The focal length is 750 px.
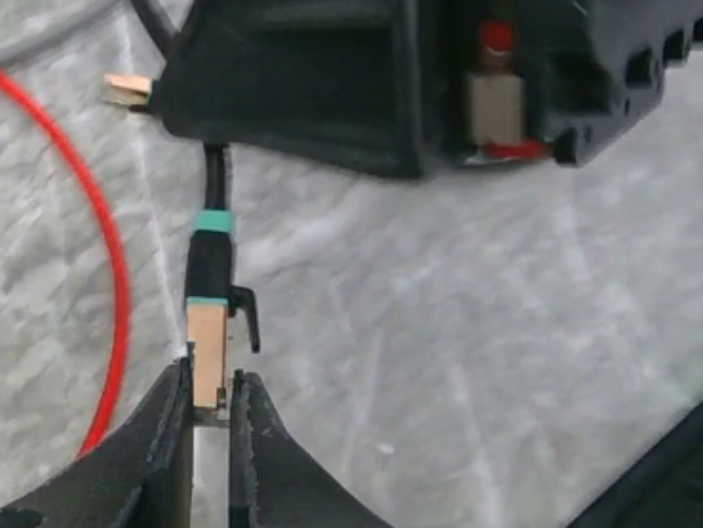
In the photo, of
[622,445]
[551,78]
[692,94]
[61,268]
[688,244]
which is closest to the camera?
[551,78]

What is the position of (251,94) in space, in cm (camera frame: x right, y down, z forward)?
(-2.0, -3.3, 14.6)

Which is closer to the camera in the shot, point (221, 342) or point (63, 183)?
point (221, 342)

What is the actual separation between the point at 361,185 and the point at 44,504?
30.0 centimetres

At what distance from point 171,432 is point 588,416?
30.3cm

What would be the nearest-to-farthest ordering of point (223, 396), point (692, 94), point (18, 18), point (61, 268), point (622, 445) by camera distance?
point (223, 396), point (61, 268), point (18, 18), point (622, 445), point (692, 94)

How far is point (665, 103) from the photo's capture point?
48.1 centimetres

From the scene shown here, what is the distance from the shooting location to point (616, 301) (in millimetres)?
404

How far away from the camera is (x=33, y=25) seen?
1.065 ft

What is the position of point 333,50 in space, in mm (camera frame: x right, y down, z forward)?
(-3, -37, 133)

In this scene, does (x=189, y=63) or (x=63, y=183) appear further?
(x=63, y=183)

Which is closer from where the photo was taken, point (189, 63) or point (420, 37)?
point (420, 37)

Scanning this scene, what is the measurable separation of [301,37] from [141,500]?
8.9 centimetres

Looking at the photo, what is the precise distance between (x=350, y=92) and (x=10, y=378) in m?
0.198

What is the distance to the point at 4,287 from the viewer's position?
277mm

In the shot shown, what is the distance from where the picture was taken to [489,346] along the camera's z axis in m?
0.361

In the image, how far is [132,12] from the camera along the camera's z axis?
1.145 feet

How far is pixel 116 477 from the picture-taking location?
0.085 meters

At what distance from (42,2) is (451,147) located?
0.285 metres

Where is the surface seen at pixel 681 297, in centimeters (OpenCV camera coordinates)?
(17.4, 1.8, 42.3)

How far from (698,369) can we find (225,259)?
33.7 cm

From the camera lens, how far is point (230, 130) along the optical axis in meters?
0.152

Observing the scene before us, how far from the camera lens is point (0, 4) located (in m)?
0.322
